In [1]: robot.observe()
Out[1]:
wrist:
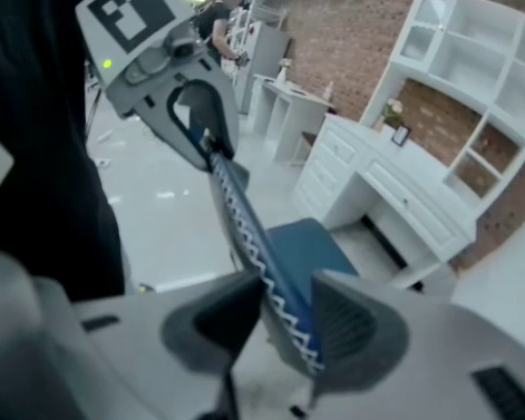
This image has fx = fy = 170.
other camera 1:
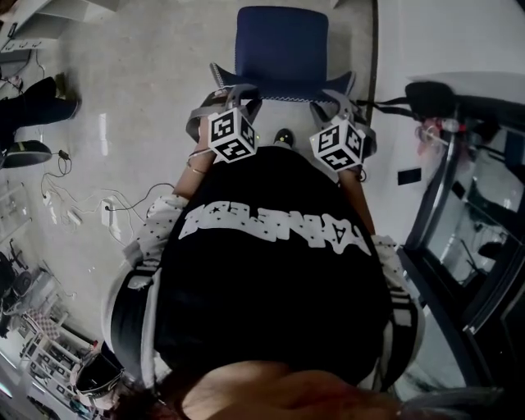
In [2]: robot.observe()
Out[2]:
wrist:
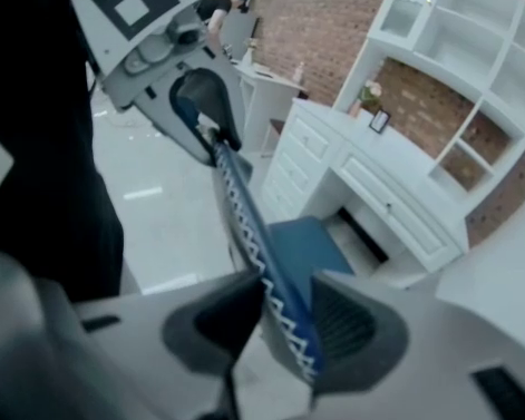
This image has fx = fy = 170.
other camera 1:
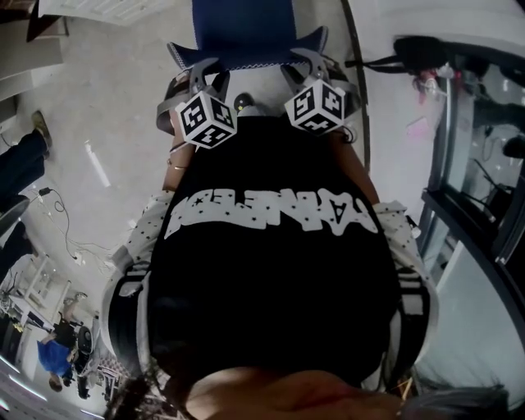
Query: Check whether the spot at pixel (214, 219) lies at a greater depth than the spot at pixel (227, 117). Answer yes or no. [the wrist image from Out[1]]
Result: yes
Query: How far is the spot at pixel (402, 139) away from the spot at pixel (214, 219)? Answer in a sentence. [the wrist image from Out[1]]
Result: The spot at pixel (402, 139) and the spot at pixel (214, 219) sit about 144 cm from each other.
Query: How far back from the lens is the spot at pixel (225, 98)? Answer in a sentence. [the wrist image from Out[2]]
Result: The camera's distance to the spot at pixel (225, 98) comes out to 15 cm.
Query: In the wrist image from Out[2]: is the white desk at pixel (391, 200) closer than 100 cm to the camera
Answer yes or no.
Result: yes
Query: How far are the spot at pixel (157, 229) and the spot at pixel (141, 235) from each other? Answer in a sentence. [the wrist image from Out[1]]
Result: The segment joining the spot at pixel (157, 229) and the spot at pixel (141, 235) has a length of 10 cm.
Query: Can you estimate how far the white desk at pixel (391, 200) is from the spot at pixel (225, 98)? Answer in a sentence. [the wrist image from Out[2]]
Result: The vector from the spot at pixel (225, 98) to the white desk at pixel (391, 200) has a length of 61 cm.
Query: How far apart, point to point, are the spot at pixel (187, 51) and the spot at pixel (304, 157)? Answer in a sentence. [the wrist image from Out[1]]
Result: The spot at pixel (187, 51) and the spot at pixel (304, 157) are 177 cm apart.
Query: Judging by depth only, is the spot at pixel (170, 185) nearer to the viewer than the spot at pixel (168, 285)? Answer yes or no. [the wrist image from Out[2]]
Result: no
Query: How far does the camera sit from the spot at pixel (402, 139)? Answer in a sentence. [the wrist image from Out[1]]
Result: The range from the camera to the spot at pixel (402, 139) is 89 cm.
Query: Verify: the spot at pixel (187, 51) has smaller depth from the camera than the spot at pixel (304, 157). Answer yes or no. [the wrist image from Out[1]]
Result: yes
